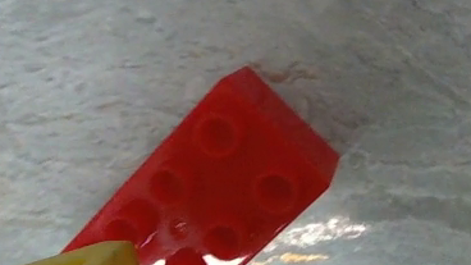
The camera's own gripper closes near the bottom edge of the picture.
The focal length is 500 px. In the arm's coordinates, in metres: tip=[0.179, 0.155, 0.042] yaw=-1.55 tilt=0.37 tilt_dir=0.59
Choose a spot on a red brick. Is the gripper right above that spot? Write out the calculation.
Red brick: at (213, 209)
Spot straight below the gripper: (339, 204)
Error right in the image ≈ -0.024 m
Error up in the image ≈ 0.005 m
Image right, in the arm's axes = (cos(yaw), sin(yaw)) = (cos(-1.55), sin(-1.55)) = (0.021, -1.000)
Image up, in the arm's axes = (-sin(yaw), cos(yaw)) = (1.000, 0.021)
Move = error right · image right + error up · image up = -0.024 · (0.021, -1.000) + 0.005 · (1.000, 0.021) = (0.004, 0.024) m
Target = tip + move = (0.179, 0.155) + (0.004, 0.024) = (0.183, 0.179) m
Length of the move = √(0.004² + 0.024²) = 0.024 m
Lined up (within 0.02 m)? 0.024 ≥ 0.02, so no
